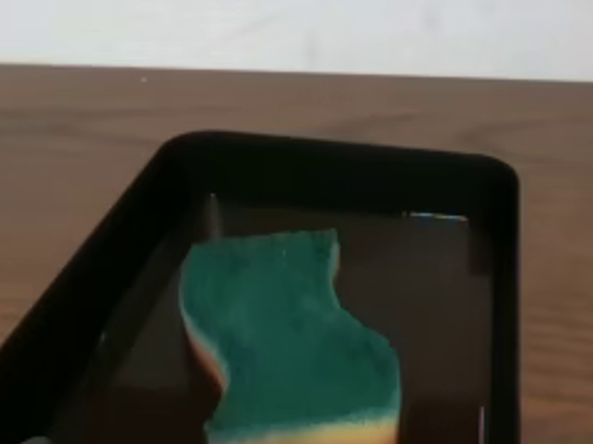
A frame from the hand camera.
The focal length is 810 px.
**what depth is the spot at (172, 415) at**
32.3 cm

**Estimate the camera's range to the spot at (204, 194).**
44.4 cm

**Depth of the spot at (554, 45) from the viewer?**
57.4 cm

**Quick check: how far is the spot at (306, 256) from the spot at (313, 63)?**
28.0 cm

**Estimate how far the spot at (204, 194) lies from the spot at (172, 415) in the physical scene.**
15.1 cm

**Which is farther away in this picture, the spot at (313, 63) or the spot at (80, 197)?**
The spot at (313, 63)

